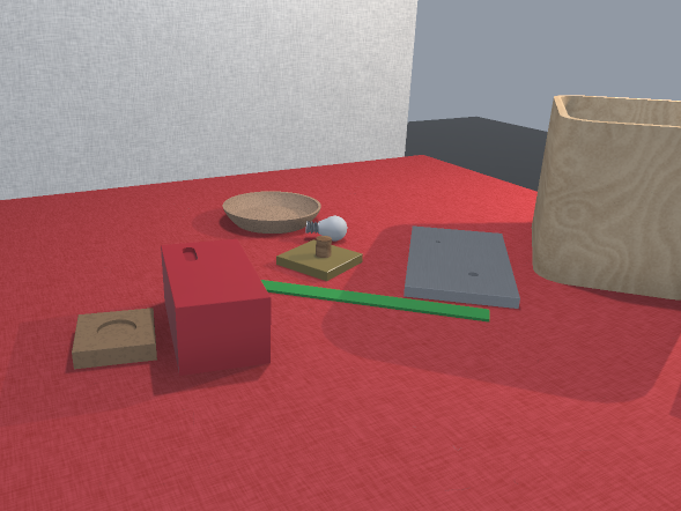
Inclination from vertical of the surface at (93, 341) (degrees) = 89 degrees
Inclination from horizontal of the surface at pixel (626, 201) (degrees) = 90 degrees
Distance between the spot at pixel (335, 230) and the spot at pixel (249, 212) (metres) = 0.164 m
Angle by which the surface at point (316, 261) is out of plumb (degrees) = 86 degrees
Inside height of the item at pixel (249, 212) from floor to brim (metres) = 0.018 m
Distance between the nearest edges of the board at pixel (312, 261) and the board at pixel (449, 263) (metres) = 0.054 m
